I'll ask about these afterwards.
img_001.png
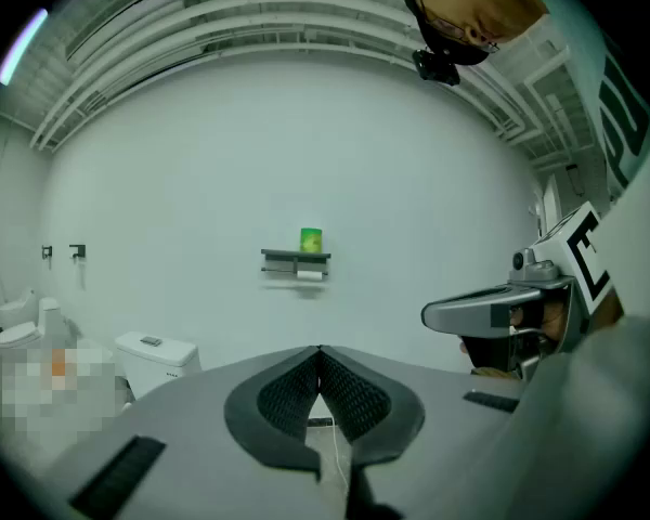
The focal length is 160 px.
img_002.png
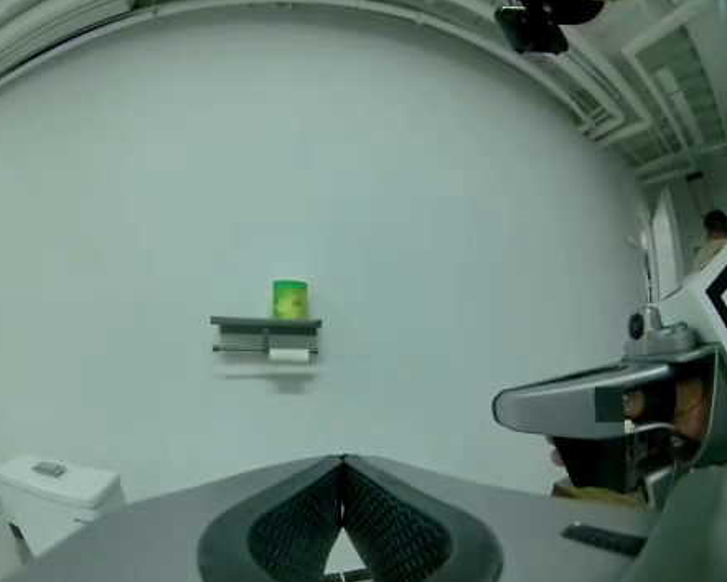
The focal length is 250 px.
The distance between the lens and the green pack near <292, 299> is 62.2 cm.
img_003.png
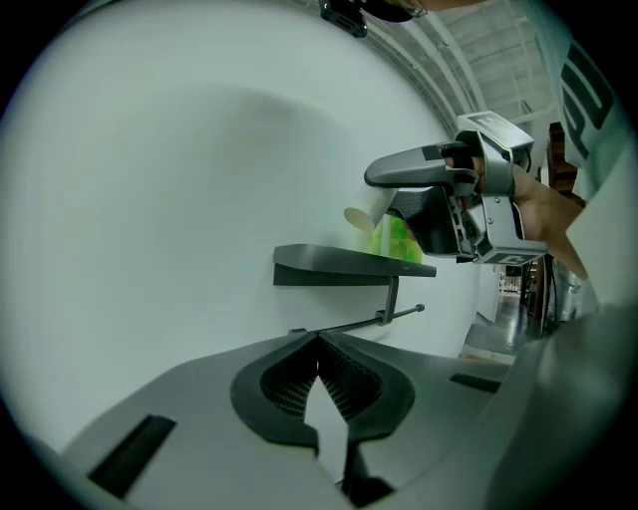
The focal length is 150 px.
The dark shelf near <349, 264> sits 12.6 cm from the camera.
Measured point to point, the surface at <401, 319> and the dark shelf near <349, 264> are 32.8 cm apart.
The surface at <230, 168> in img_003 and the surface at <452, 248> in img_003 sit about 28.9 cm from each other.
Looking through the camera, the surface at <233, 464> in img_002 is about 58.2 cm away.
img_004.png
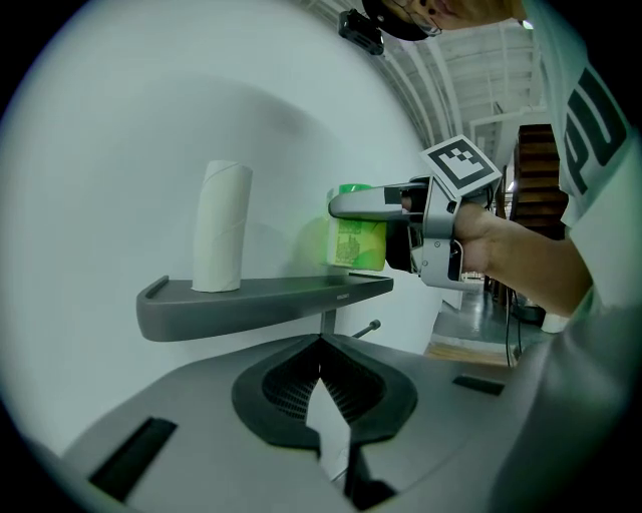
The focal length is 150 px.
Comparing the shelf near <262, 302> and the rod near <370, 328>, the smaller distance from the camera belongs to the shelf.
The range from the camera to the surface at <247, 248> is 16.6 cm.
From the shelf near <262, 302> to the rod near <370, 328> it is 21.3 cm.
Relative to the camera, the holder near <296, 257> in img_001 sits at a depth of 66.2 cm.
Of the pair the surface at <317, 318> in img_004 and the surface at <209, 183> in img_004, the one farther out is the surface at <317, 318> in img_004.
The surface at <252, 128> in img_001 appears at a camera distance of 68.6 cm.
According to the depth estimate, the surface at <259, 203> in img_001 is 70.8 cm from the camera.
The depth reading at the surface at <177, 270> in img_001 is 64.3 cm.
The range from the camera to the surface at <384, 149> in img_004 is 45.2 cm.
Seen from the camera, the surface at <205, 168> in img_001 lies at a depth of 65.4 cm.
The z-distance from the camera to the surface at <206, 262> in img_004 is 9.3 cm.
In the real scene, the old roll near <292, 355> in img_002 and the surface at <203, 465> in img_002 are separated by 47.4 cm, point to point.
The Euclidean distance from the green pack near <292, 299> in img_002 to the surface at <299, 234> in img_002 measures 22.3 cm.
